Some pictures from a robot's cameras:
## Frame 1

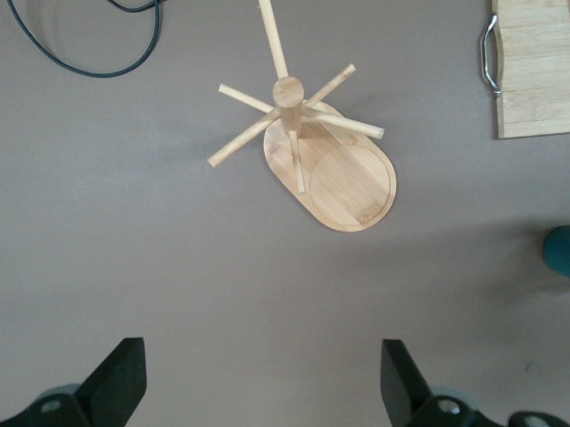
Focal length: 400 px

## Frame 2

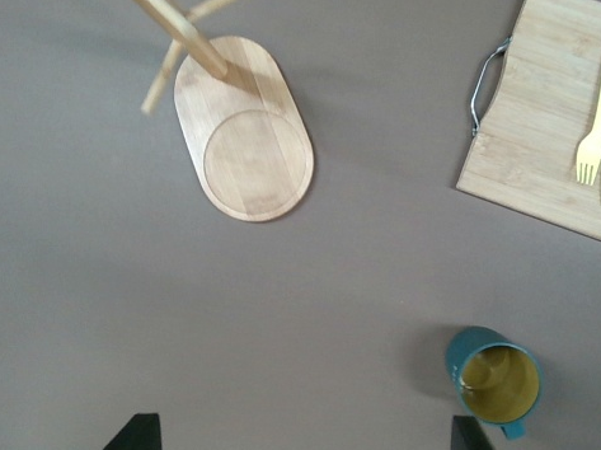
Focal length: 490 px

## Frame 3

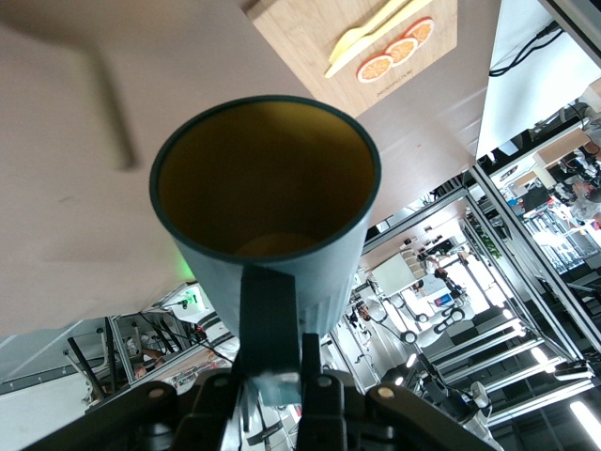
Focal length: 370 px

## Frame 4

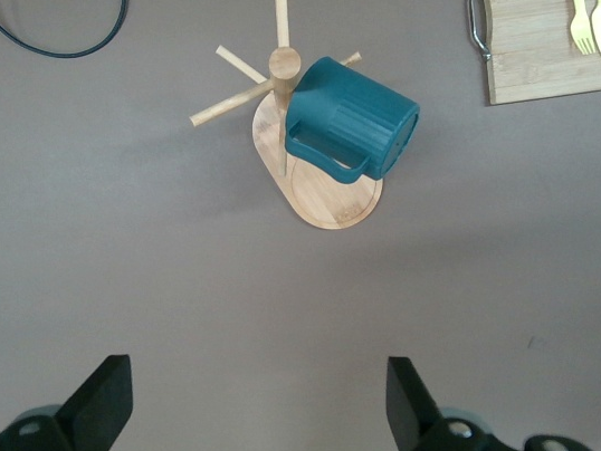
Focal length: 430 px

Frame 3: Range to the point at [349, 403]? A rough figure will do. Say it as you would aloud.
one hundred thirteen millimetres
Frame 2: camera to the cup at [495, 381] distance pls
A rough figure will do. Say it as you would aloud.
five hundred twenty-seven millimetres
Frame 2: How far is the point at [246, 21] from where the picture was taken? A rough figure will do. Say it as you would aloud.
five hundred ninety-seven millimetres
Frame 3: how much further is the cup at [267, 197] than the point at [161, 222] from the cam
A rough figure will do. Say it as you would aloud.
sixty-nine millimetres
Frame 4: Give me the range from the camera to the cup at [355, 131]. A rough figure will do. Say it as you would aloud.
three hundred sixty-five millimetres
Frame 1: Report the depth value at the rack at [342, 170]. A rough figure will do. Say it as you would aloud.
five hundred ninety millimetres
